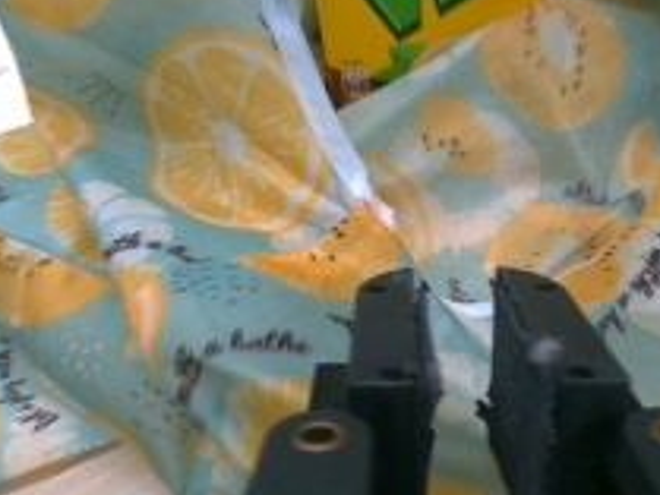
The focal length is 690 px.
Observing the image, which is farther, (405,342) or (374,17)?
(374,17)

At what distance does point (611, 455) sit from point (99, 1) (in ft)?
0.497

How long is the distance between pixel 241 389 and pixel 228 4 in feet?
0.318

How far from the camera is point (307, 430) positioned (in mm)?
73

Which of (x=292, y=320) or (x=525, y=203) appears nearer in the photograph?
(x=292, y=320)

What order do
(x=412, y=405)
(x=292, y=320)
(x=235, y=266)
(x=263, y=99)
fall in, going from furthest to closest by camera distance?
1. (x=263, y=99)
2. (x=235, y=266)
3. (x=292, y=320)
4. (x=412, y=405)

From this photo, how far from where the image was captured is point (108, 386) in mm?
168

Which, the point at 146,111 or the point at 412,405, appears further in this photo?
the point at 146,111

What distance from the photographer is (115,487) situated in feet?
0.558

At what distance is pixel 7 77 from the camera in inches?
10.95

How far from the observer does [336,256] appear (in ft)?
0.484

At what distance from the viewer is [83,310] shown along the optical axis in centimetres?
17.3

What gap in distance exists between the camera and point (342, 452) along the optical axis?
0.222 ft

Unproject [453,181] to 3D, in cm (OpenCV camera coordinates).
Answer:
(3.6, -1.9, 19.6)

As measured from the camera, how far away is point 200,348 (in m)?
0.122

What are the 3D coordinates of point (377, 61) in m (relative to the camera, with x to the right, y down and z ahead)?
(0.015, -0.055, 0.205)

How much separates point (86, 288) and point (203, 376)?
0.066 meters

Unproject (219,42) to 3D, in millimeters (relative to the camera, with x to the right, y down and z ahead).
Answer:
(-25, -48, 167)

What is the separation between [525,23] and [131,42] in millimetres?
106

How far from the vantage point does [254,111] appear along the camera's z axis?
0.170 m

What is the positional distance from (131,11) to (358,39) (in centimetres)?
6.4

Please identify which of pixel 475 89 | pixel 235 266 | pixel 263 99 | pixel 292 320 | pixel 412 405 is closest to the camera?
pixel 412 405

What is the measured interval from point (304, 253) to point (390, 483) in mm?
77
